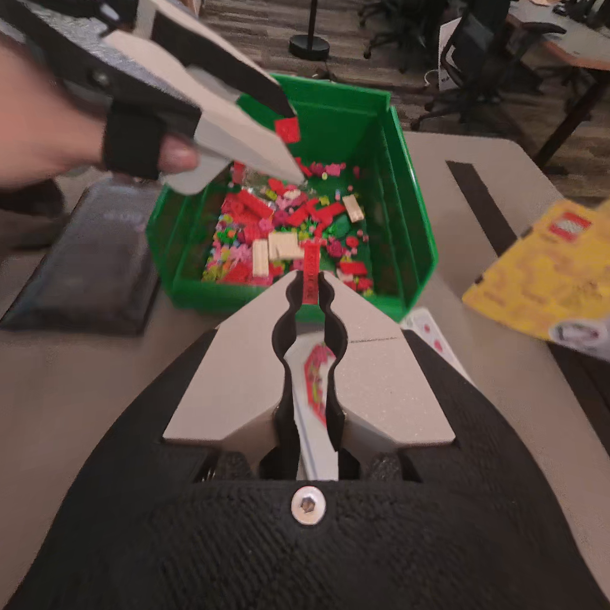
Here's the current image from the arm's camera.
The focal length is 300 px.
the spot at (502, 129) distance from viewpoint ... 92.5 inches
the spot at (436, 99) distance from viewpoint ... 91.7 inches
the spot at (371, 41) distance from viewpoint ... 112.7 inches
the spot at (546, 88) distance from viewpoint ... 117.0 inches
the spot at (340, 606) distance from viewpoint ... 1.6 inches
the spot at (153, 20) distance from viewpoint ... 5.9 inches
